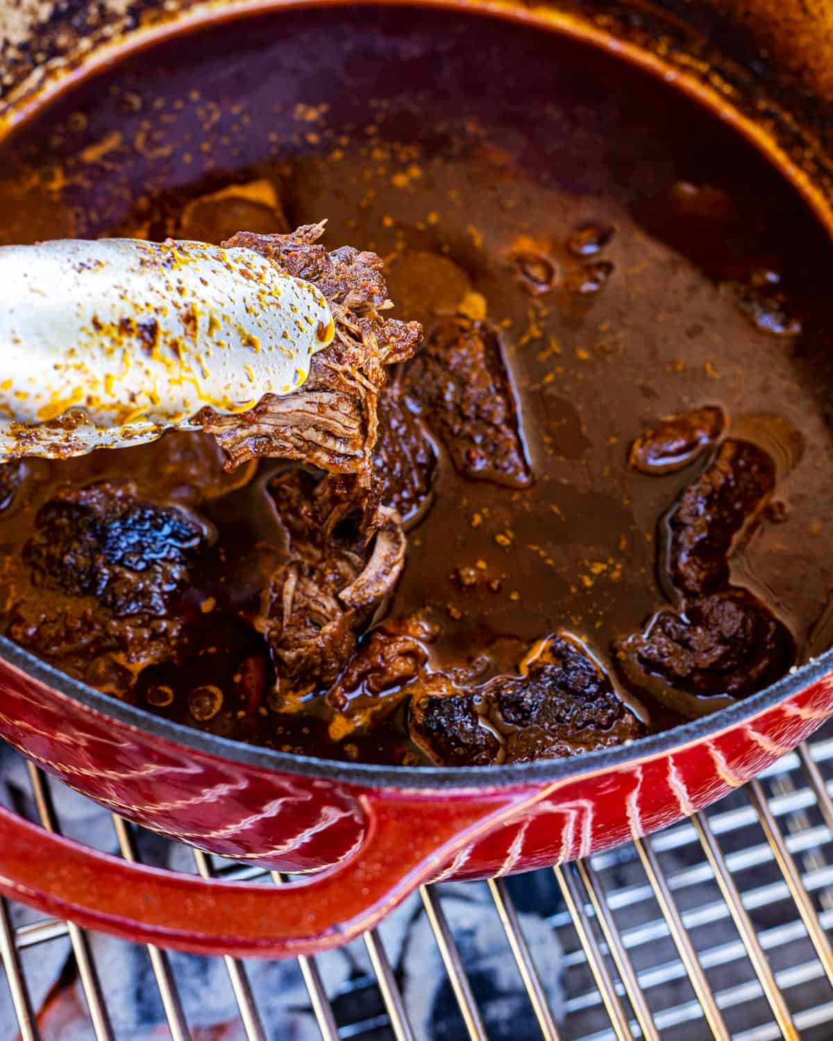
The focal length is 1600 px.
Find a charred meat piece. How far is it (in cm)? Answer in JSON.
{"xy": [333, 370], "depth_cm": 43.0}
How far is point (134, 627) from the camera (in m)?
0.480
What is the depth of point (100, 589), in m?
0.485
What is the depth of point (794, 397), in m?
0.538
